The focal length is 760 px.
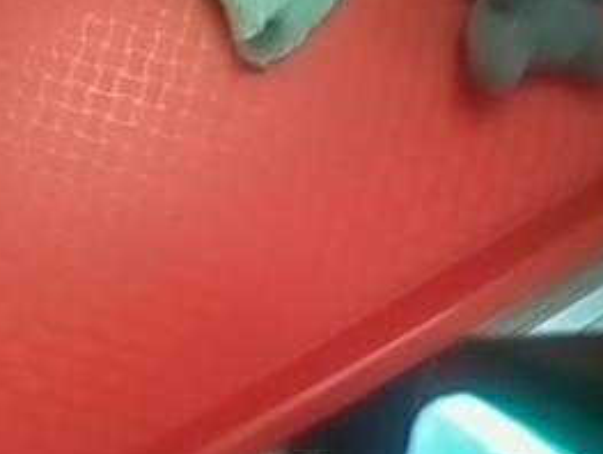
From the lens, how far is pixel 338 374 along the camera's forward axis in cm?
25.1

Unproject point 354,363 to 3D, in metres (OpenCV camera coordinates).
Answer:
(0.017, 0.044, 0.253)

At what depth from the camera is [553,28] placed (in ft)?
0.85

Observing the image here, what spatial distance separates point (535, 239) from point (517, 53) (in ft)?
0.21

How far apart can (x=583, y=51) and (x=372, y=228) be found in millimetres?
92

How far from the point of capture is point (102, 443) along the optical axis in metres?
0.25

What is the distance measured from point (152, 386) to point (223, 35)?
0.401 feet

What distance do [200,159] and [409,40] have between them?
0.09 m

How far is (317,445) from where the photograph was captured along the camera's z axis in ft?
0.83

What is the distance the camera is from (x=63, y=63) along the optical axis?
0.819ft

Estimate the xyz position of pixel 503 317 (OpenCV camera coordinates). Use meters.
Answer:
(0.066, 0.030, 0.266)

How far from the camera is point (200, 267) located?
256 mm

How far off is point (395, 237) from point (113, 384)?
10.7cm

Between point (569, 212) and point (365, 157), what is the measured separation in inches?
2.82

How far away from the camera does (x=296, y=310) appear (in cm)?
26.1

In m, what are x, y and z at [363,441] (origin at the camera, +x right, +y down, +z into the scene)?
(0.020, 0.069, 0.254)

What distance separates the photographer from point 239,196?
259 mm

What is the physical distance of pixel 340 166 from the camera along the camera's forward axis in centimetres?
26.6
